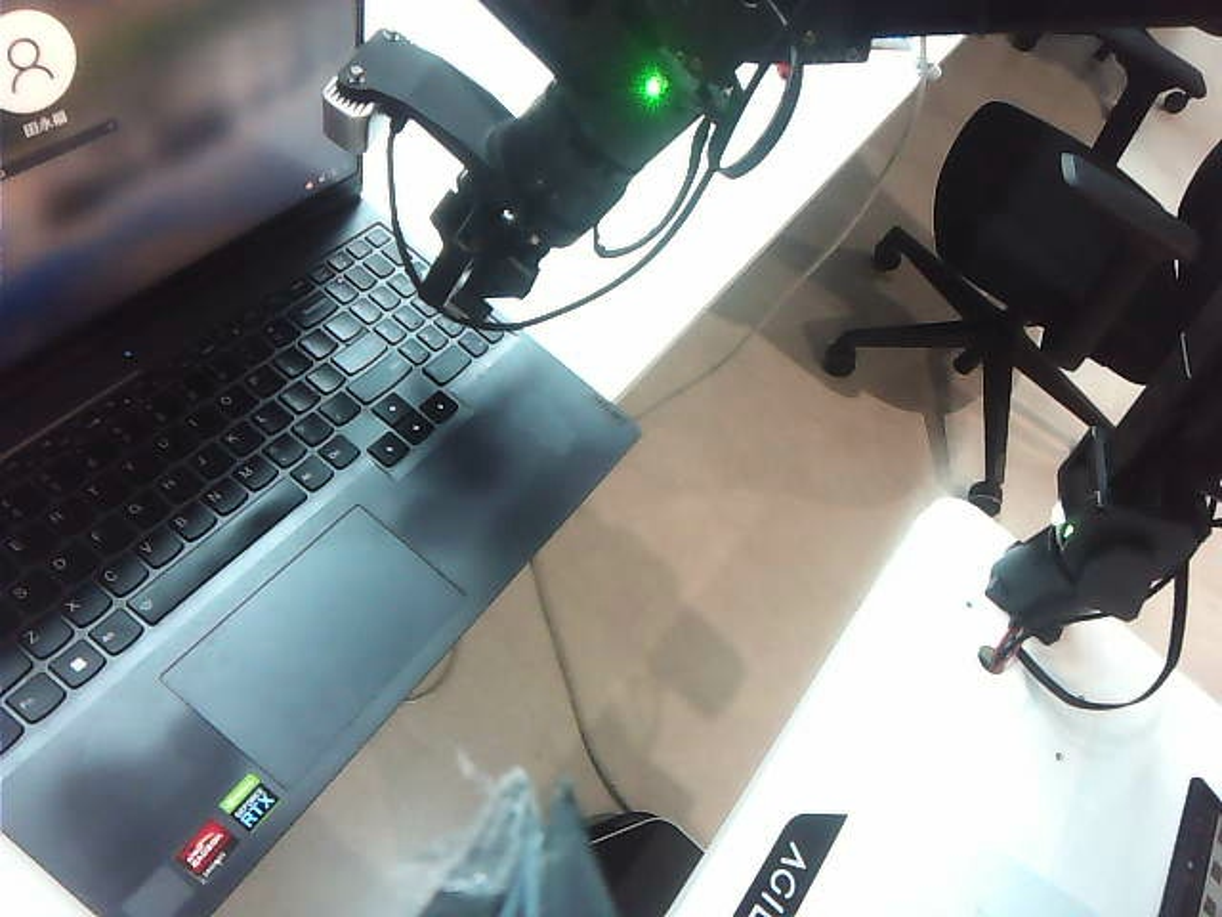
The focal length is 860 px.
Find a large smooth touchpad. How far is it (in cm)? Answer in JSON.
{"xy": [294, 663], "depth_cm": 40.3}
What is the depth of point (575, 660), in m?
1.268
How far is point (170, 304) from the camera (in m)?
0.472
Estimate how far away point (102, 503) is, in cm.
40.9
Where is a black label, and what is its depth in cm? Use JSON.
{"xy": [783, 883], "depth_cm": 45.0}
